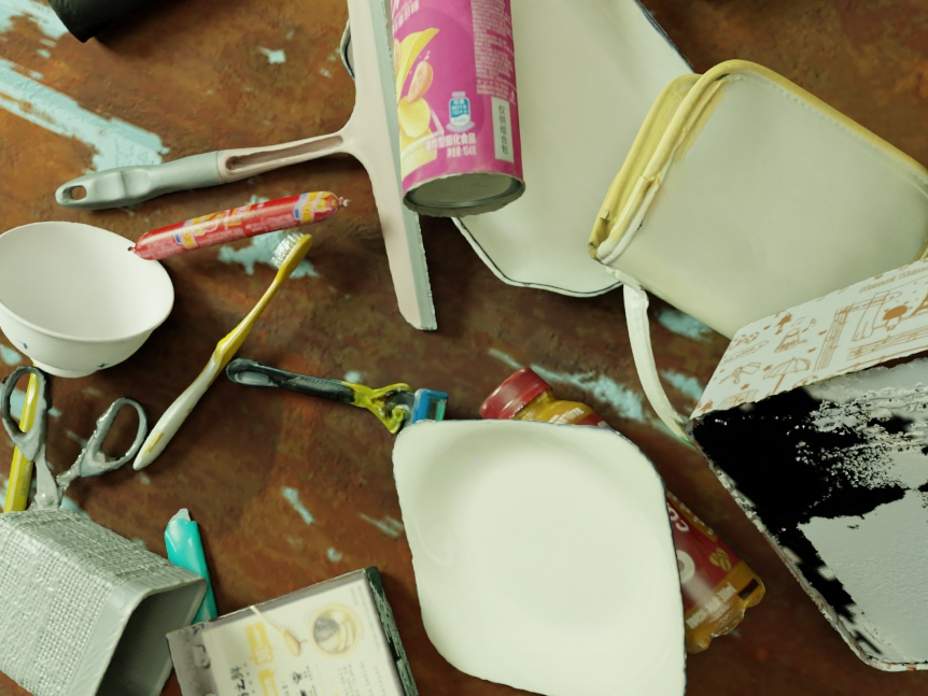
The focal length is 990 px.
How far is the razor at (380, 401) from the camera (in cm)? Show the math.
Opposite edges: (227, 376), (446, 409)
Real size across the view ≈ 13.8 cm
Size in the image = √((446 - 227)² + (409 - 376)²) = 221 px
Depth = focal length × real size / size in the image = 990 × 13.8 / 221 = 61.8 cm
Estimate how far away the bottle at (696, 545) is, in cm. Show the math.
Opposite edges: (513, 374), (735, 629)
Real size across the view ≈ 18.8 cm
Size in the image = √((735 - 513)² + (629 - 374)²) = 338 px
Depth = focal length × real size / size in the image = 990 × 18.8 / 338 = 55.1 cm
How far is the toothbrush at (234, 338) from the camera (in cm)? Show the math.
Opposite edges: (304, 233), (141, 469)
Real size across the view ≈ 18.3 cm
Size in the image = √((304 - 141)² + (469 - 233)²) = 287 px
Depth = focal length × real size / size in the image = 990 × 18.3 / 287 = 63.1 cm
